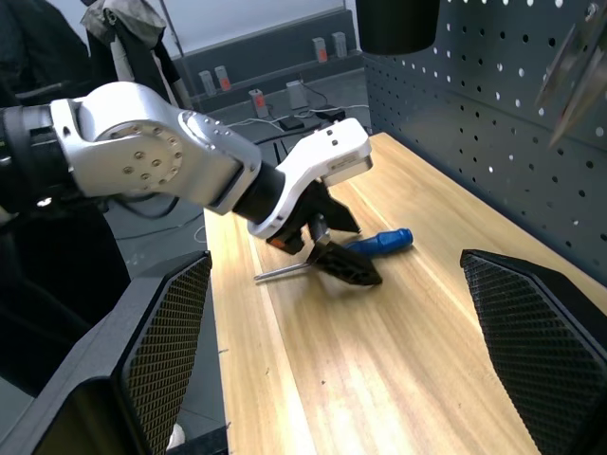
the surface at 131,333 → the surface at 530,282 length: 76 mm
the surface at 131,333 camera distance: 63 mm
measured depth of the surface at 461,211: 383 mm
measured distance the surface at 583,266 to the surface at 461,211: 117 mm
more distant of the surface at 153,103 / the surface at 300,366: the surface at 300,366
